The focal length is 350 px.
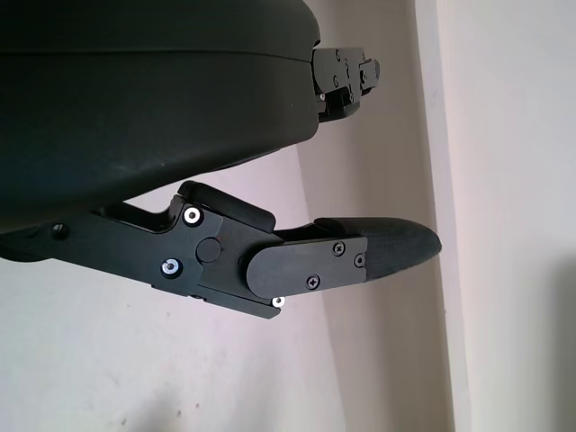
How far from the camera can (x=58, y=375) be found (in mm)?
173

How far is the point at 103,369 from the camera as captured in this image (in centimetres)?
19.5

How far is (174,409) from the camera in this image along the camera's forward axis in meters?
0.237

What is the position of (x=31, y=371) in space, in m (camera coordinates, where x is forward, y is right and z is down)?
(0.162, -0.119, 0.073)

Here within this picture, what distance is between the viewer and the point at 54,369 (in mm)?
171

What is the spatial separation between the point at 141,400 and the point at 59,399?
5.4cm

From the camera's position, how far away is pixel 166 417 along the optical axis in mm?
231

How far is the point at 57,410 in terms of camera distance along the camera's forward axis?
0.170 metres

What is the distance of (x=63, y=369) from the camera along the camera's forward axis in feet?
0.575

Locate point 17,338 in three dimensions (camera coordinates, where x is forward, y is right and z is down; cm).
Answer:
(15.9, -12.3, 5.7)

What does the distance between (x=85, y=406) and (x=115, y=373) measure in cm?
2.2

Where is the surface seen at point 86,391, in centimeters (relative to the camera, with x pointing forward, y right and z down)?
(18.5, -10.6, 9.4)

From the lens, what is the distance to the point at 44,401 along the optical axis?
165 mm

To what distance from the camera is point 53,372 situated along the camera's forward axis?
171 millimetres
